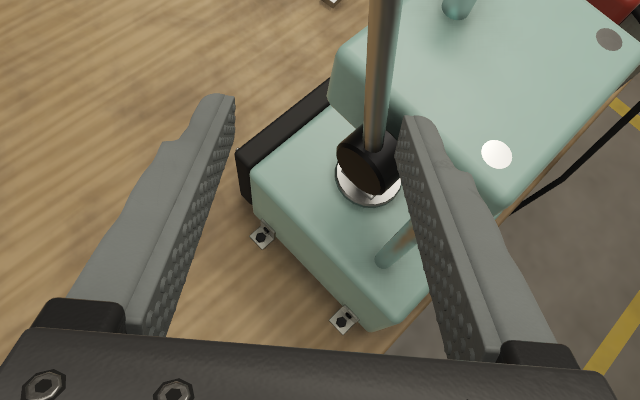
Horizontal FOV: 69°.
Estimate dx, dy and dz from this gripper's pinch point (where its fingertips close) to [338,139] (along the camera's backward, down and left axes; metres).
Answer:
(-0.386, -0.046, -0.023)

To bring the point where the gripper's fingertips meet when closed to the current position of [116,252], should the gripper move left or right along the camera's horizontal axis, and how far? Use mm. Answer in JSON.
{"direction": "left", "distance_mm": 38}

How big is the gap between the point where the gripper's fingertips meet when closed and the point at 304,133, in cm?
38.8

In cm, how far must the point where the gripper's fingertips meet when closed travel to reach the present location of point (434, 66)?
13.5

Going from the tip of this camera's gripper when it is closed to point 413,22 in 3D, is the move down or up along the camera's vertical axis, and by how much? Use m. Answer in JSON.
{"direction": "up", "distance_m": 0.081}

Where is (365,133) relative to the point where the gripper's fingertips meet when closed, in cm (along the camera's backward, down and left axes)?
(-7.8, -0.9, -2.5)

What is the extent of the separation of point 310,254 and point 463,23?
1.131ft

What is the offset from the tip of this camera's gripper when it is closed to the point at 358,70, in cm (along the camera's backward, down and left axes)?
(-10.1, -4.9, -2.3)

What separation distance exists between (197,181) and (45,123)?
0.69 meters

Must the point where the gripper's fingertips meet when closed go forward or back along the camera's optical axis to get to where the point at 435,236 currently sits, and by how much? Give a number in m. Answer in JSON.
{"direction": "back", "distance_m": 0.053}

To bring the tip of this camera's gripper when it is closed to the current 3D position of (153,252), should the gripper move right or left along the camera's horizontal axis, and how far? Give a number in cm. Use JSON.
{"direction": "left", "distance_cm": 3.2}

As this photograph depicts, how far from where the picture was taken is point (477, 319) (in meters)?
0.09

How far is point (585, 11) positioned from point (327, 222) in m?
0.31

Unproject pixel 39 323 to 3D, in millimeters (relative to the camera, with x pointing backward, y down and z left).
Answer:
(-71, 19, 43)

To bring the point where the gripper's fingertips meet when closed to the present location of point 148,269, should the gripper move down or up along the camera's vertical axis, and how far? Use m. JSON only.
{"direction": "down", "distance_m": 0.039}

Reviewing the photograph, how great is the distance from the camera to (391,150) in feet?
0.86

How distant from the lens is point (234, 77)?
0.74 metres

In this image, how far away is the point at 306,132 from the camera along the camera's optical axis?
55.1 centimetres

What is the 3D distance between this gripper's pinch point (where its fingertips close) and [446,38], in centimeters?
15.4

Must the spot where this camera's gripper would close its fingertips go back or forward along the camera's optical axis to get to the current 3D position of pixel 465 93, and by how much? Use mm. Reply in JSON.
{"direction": "forward", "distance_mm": 100}
